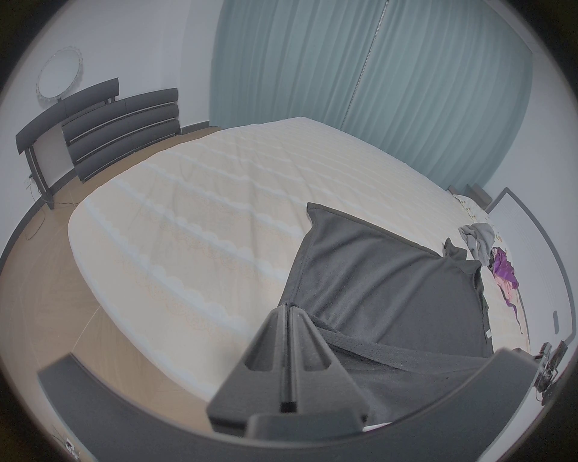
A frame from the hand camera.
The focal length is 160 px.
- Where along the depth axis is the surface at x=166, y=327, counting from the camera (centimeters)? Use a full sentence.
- The surface at x=166, y=327 is at a depth of 12.0 cm.
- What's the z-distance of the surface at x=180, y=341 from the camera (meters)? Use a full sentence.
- Relative to the camera, the surface at x=180, y=341 sits at a depth of 0.117 m.
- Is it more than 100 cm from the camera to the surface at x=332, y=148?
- no
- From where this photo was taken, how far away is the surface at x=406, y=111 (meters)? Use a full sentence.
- The surface at x=406, y=111 appears at a camera distance of 0.930 m.
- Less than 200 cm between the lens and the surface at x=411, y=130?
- yes
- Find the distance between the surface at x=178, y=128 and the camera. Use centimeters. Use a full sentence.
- Measured from the camera, the surface at x=178, y=128 is 138.7 cm away.
